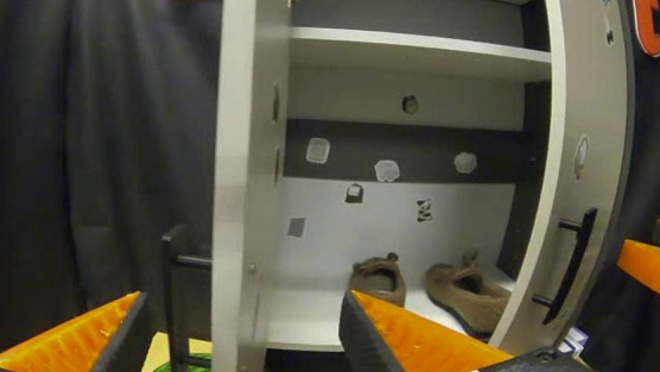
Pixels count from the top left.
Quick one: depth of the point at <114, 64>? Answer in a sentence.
Looking through the camera, the point at <114, 64> is about 62.1 centimeters away.
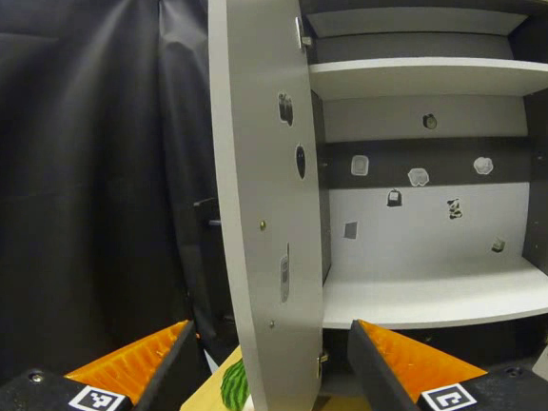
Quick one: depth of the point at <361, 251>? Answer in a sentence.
Looking through the camera, the point at <361, 251> is about 69.7 centimeters away.
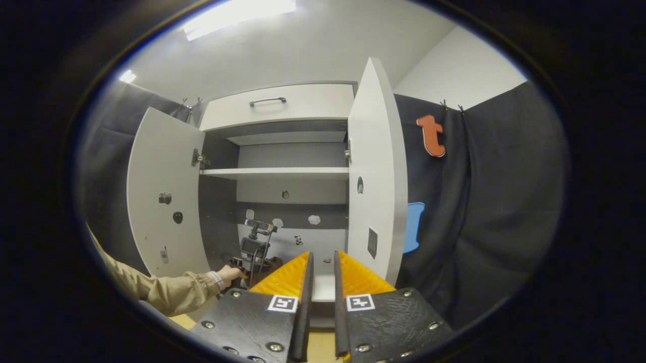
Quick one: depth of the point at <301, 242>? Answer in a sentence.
Looking through the camera, the point at <301, 242> is about 65.4 centimeters away.
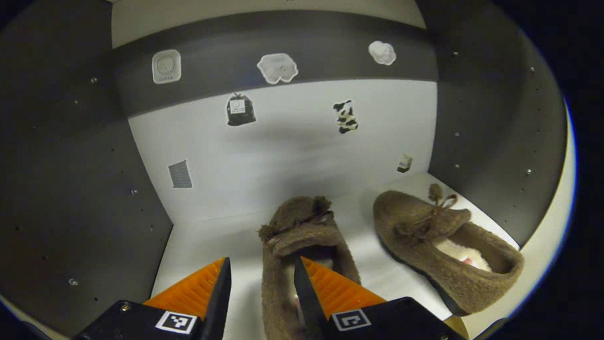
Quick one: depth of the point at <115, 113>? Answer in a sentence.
Looking through the camera, the point at <115, 113> is about 16.9 centimeters away.
